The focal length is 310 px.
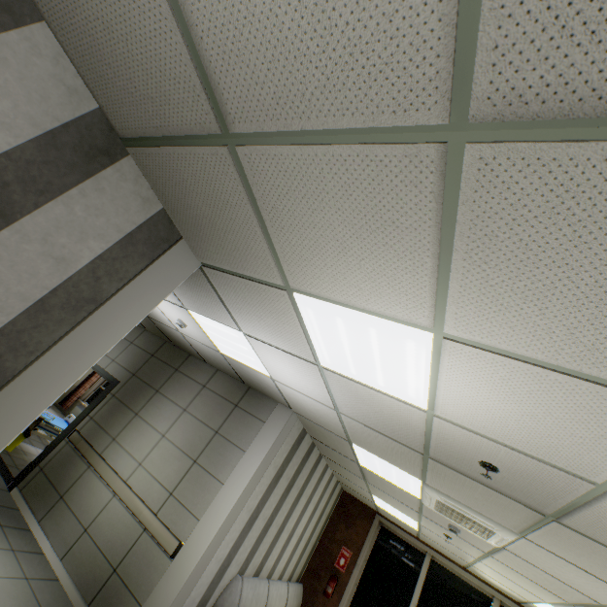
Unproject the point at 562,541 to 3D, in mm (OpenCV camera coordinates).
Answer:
(2296, 2106, 2713)

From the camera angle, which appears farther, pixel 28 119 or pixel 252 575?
pixel 252 575

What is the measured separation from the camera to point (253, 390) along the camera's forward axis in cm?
521

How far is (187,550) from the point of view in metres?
3.86

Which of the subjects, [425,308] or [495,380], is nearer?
[425,308]

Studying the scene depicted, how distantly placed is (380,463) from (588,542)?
217cm

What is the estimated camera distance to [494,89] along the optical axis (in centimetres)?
81

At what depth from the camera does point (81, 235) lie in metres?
1.94

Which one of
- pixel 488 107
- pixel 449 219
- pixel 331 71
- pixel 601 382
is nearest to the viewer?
pixel 488 107

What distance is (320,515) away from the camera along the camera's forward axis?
7296 mm

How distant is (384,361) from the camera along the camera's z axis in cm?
216

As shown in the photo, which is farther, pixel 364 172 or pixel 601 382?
pixel 601 382

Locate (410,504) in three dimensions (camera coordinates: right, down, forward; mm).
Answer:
(1756, 3299, 5056)

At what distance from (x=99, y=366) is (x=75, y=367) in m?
5.30

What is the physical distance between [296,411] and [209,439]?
1.45m

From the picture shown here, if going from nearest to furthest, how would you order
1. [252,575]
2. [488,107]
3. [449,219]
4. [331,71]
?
[488,107] < [331,71] < [449,219] < [252,575]

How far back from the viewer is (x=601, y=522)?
211cm

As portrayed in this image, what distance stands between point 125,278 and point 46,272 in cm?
46

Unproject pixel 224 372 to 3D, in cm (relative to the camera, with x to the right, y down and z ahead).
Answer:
(-140, 123, 553)

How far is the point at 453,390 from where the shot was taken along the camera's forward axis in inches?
76.6

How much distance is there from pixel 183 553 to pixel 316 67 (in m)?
5.03

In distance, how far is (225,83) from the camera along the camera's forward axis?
4.10 feet

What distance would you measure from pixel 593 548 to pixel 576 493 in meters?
1.00
